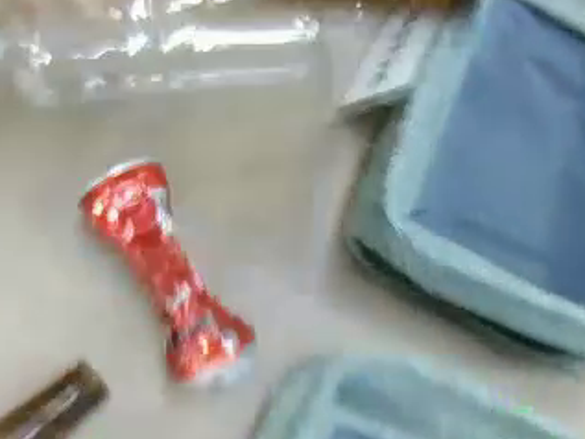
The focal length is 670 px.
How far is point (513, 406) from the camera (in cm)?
32.7
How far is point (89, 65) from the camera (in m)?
0.40
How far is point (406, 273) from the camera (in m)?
0.36
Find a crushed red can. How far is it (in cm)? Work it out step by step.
Pixel: (126, 203)
Opposite edges: (112, 171), (227, 379)
Span in pixels = √((227 - 112)² + (379 - 171)²) = 238 px
Actual span ≈ 12.5 cm
Distance = focal length × actual span / span in pixels = 670 × 12.5 / 238 = 35.2 cm
